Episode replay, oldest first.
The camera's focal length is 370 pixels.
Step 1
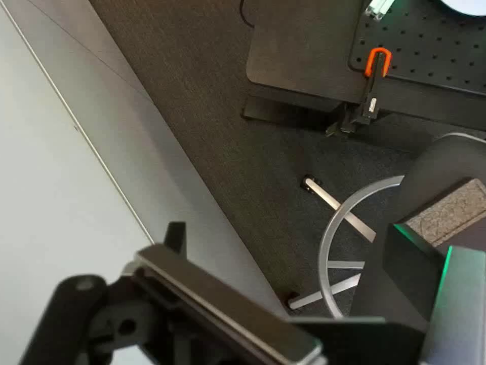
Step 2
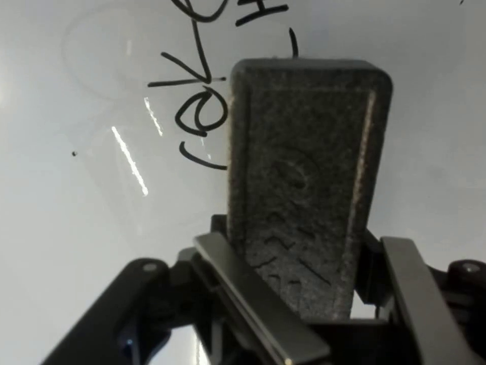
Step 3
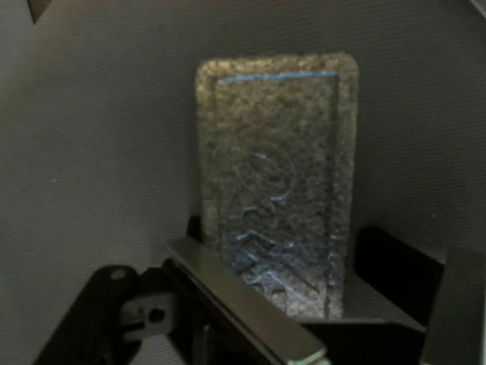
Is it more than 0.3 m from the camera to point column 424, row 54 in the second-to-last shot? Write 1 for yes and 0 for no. 0
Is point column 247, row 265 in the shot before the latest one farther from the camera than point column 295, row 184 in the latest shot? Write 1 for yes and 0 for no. 0
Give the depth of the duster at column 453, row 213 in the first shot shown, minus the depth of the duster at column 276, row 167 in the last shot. 0.393 m
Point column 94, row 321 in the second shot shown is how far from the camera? approx. 0.085 m
